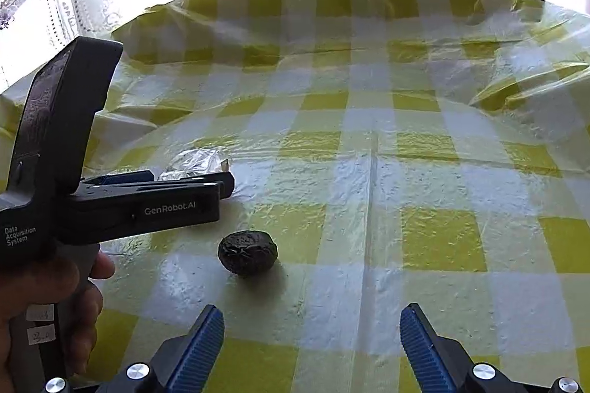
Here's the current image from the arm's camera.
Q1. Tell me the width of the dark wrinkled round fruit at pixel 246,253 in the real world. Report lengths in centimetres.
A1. Roughly 3.6 centimetres

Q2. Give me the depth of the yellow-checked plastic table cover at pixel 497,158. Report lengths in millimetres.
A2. Roughly 251 millimetres

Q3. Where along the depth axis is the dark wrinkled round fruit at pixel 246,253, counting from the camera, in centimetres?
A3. Roughly 17.4 centimetres

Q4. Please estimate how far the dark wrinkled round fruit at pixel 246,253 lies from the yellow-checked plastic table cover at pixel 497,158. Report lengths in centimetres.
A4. Roughly 24.0 centimetres

